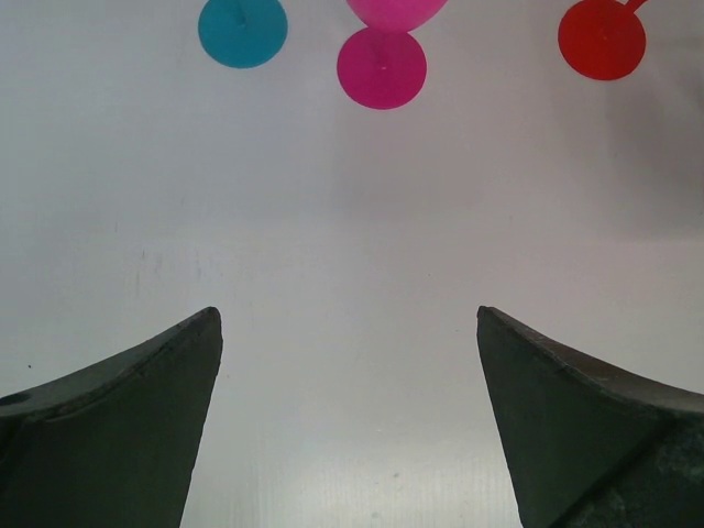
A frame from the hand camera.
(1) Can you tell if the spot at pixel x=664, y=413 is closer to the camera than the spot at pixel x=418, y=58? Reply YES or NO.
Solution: YES
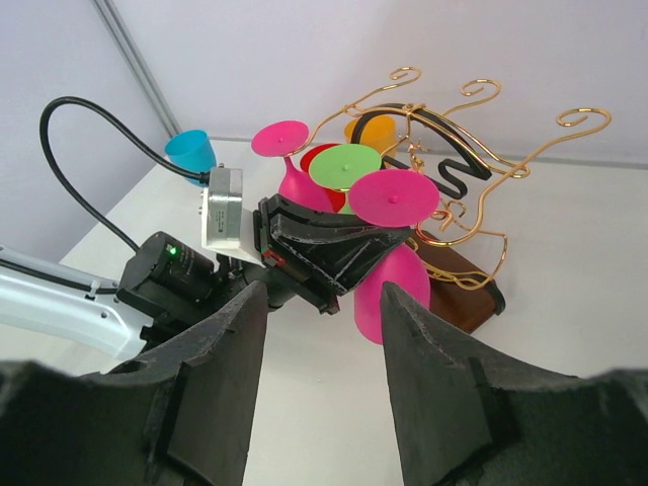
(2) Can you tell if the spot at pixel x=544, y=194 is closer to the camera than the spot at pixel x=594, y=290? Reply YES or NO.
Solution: NO
